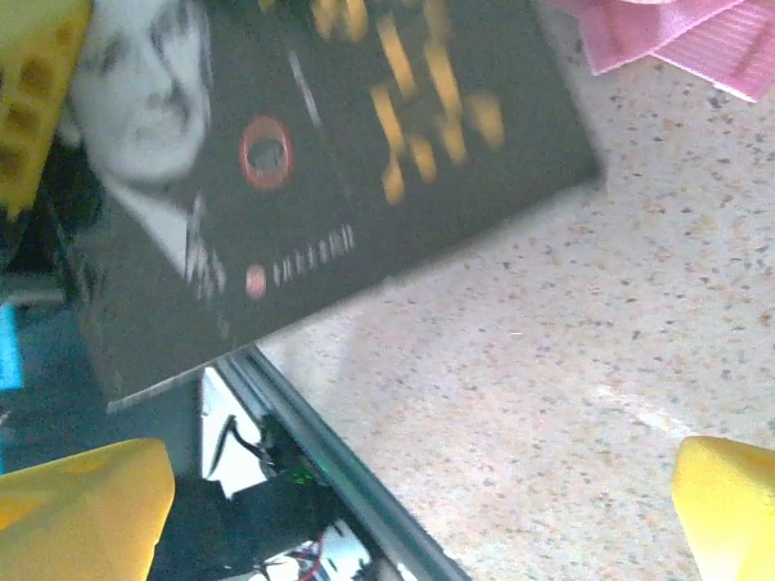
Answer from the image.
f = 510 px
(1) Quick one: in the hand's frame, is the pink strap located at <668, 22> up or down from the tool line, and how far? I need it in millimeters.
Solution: Up by 75 mm
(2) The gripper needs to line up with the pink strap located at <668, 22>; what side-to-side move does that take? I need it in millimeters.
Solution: Right by 93 mm
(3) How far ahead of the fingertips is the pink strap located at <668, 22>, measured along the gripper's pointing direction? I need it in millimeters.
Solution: Approximately 141 mm
